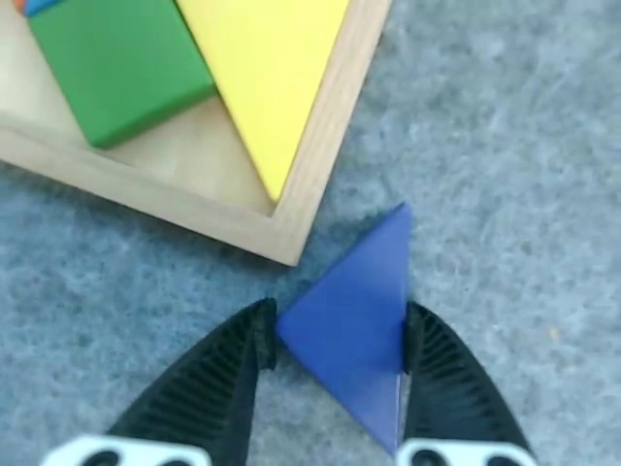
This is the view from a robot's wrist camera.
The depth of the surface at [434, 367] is 3.7 inches.
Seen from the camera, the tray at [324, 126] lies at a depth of 4.3 inches.
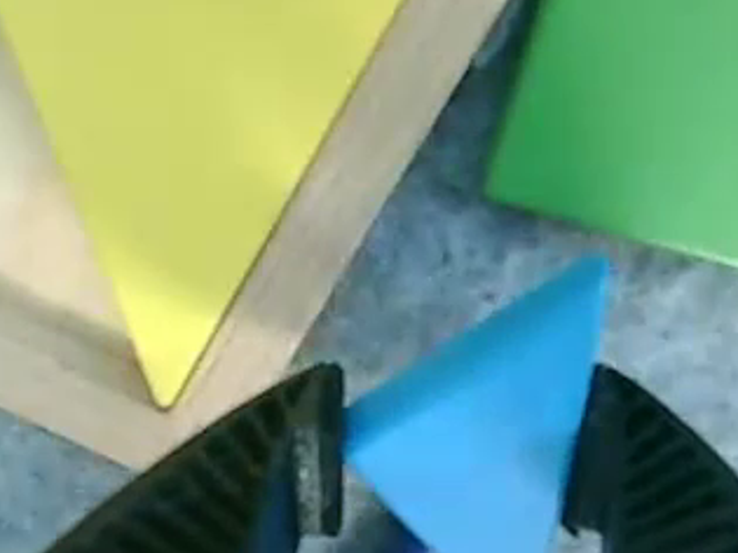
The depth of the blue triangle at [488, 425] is 4.4 inches.
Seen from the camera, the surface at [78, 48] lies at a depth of 4.6 inches.
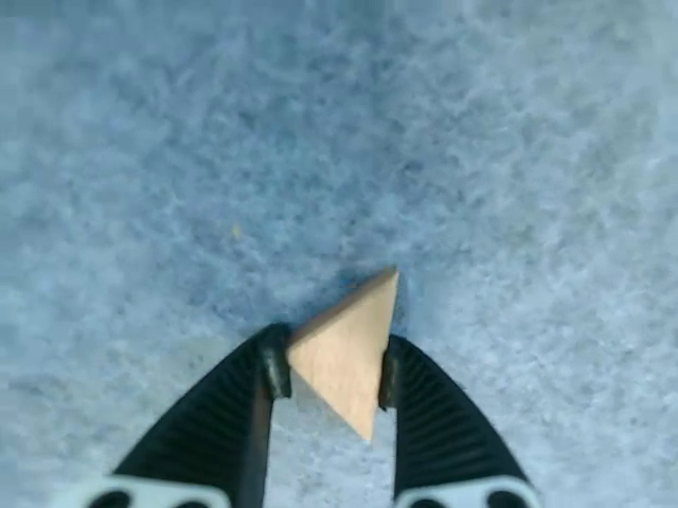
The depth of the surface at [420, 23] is 3.5 inches.
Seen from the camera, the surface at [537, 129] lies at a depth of 3.8 inches.
